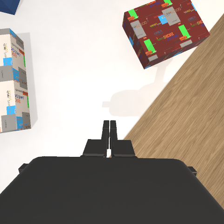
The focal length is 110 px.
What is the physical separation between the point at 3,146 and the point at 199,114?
3.793 feet

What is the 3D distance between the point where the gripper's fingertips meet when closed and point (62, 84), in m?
0.138

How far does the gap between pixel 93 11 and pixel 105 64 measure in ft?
0.394

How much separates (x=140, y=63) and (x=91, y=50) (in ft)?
0.336

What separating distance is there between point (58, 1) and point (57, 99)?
0.207 meters

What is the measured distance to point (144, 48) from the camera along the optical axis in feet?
0.649

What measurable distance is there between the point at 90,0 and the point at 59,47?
12.4 centimetres

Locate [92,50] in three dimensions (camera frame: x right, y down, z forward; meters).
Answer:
(-0.040, -0.124, 0.225)

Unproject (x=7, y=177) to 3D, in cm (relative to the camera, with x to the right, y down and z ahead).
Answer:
(-18.3, 11.3, 19.4)

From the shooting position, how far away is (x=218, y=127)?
0.915 m

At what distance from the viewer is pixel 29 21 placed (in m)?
0.224

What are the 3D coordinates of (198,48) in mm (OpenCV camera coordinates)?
(749, -550, 974)

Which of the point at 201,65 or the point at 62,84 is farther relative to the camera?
the point at 201,65

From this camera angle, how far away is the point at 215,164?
88.3 cm

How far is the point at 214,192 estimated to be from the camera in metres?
0.863

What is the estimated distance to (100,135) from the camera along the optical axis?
21.0cm

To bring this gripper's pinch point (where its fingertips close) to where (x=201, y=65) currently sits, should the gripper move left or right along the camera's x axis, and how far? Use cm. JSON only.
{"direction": "right", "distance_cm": 76.1}

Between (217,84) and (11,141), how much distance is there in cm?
133.4

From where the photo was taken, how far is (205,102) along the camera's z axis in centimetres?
92.9

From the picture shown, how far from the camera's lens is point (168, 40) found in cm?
20.2

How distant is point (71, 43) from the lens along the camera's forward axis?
0.735ft
